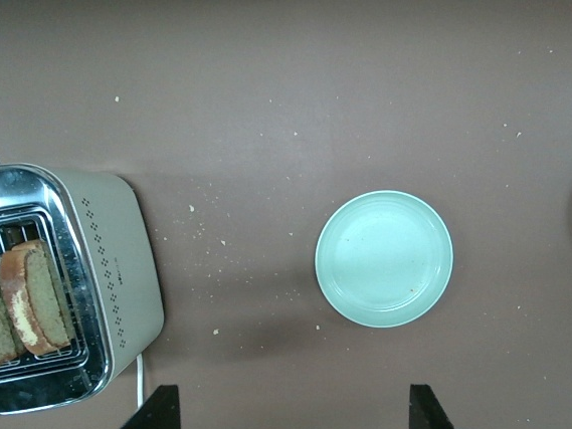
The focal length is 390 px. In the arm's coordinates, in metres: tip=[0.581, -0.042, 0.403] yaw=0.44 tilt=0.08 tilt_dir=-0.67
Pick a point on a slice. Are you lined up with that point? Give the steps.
Slice: pixel (32, 303)
Spot straight below the gripper: (304, 244)
Gap right in the image ≈ -0.233 m
Gap up in the image ≈ -0.012 m
Image right, in the arm's axes = (cos(yaw), sin(yaw)) = (cos(0.44), sin(0.44)) = (0.905, 0.426)
Image up, in the arm's axes = (-sin(yaw), cos(yaw)) = (-0.426, 0.905)
Move = gap right * image right + gap up * image up = -0.233 * (0.905, 0.426) + (-0.012) * (-0.426, 0.905) = (-0.206, -0.110) m
Goal = tip + move = (0.581, -0.042) + (-0.206, -0.110) = (0.375, -0.152) m
Length of the move = sqrt((-0.206)^2 + (-0.110)^2) = 0.234 m
Lined up (within 0.02 m)? 0.234 >= 0.02, so no
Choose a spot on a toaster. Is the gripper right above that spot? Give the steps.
Toaster: pixel (83, 213)
Spot straight below the gripper: (304, 244)
Gap right in the image ≈ -0.222 m
Gap up in the image ≈ 0.061 m
Image right, in the arm's axes = (cos(yaw), sin(yaw)) = (cos(0.44), sin(0.44)) = (0.905, 0.426)
Image up, in the arm's axes = (-sin(yaw), cos(yaw)) = (-0.426, 0.905)
Move = gap right * image right + gap up * image up = -0.222 * (0.905, 0.426) + 0.061 * (-0.426, 0.905) = (-0.227, -0.039) m
Goal = tip + move = (0.581, -0.042) + (-0.227, -0.039) = (0.354, -0.081) m
Length of the move = sqrt((-0.227)^2 + (-0.039)^2) = 0.230 m
Lined up (within 0.02 m)? 0.230 >= 0.02, so no
